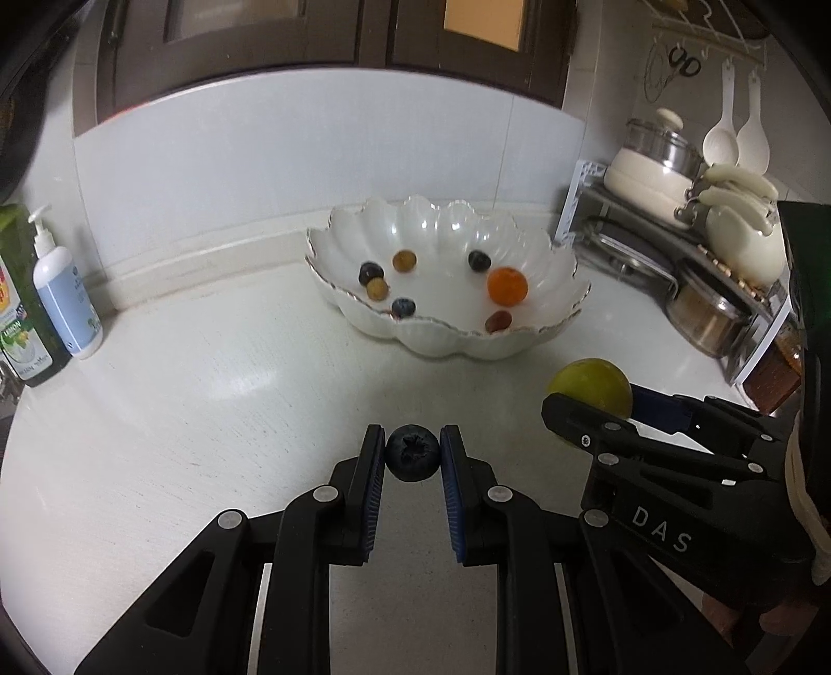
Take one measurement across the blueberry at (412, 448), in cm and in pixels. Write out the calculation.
Actual size ≈ 2.2 cm
Edges: (412, 424), (412, 481)
Apparent size = 481 - 424 = 57 px
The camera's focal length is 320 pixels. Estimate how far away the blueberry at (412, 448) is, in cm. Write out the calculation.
Depth = focal length × actual size / apparent size = 320 × 2.2 / 57 = 12.4 cm
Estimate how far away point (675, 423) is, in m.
0.119
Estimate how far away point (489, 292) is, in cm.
33.5
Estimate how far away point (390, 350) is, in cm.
28.5
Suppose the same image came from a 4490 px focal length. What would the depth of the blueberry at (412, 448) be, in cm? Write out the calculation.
Depth = focal length × actual size / apparent size = 4490 × 2.2 / 57 = 173.3 cm
